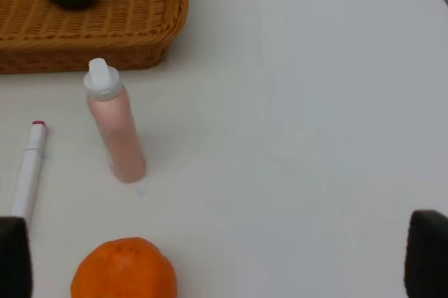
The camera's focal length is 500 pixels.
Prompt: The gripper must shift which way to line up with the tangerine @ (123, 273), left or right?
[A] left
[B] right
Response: [A]

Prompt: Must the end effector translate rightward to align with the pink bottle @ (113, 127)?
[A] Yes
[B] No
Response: [B]

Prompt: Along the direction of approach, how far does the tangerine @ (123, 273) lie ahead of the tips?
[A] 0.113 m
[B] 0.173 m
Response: [B]

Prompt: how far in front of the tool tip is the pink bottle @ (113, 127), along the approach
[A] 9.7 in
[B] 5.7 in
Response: [A]

